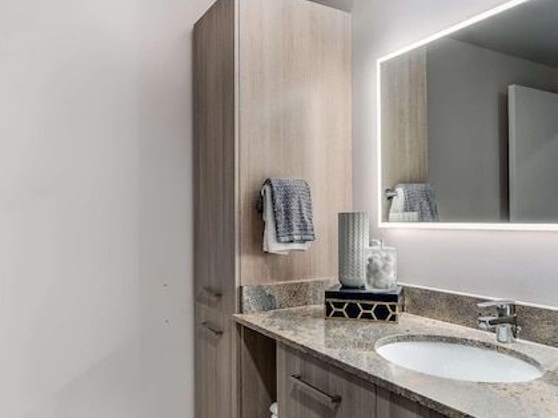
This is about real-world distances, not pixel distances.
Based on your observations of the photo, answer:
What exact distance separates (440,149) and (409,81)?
1.02 ft

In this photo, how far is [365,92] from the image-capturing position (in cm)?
202

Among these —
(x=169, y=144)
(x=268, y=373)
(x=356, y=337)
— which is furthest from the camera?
(x=169, y=144)

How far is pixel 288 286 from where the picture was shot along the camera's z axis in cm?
187

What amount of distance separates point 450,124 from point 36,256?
1.68 metres

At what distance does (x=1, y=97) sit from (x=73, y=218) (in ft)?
1.77

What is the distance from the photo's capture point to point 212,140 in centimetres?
198

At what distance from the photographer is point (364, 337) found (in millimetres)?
1404

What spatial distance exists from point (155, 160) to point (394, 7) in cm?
122

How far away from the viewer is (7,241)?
1823mm

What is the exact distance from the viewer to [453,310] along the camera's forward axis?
1580 mm

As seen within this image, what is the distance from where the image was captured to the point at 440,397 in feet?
3.03

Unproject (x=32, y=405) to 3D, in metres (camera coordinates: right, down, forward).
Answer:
(-0.99, 0.79, 1.85)

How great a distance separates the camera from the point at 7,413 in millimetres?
1806

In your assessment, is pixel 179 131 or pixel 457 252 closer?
pixel 457 252

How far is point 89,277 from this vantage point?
1977mm

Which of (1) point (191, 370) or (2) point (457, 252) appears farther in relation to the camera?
(1) point (191, 370)

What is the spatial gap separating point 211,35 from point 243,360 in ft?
4.43

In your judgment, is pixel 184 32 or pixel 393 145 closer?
pixel 393 145

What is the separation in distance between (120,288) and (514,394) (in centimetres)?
161

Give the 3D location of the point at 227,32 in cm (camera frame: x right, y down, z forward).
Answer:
(-21, -70, 185)

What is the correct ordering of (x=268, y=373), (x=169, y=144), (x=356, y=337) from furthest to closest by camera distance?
1. (x=169, y=144)
2. (x=268, y=373)
3. (x=356, y=337)

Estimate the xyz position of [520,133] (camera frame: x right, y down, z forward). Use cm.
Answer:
(73, -23, 141)
